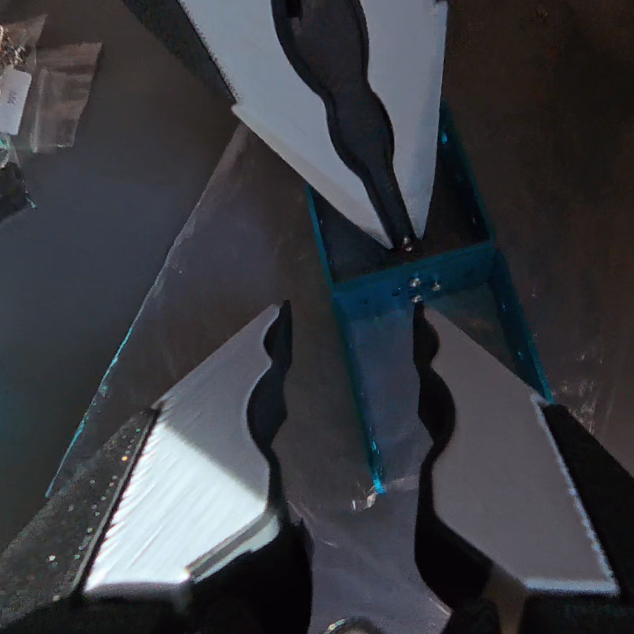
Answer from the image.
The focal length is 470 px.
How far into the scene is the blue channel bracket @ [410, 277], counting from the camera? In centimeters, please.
roughly 15.4 centimetres
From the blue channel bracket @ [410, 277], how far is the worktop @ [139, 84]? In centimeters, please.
roughly 17.4 centimetres
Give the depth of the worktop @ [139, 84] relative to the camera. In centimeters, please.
roughly 24.3 centimetres
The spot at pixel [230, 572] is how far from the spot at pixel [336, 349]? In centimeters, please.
roughly 11.3 centimetres
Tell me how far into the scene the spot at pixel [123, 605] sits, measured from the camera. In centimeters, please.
roughly 6.0 centimetres
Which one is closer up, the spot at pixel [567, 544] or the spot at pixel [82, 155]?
the spot at pixel [567, 544]
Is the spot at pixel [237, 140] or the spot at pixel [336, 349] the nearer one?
the spot at pixel [336, 349]
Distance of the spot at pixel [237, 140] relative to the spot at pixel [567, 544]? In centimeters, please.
roughly 20.2 centimetres
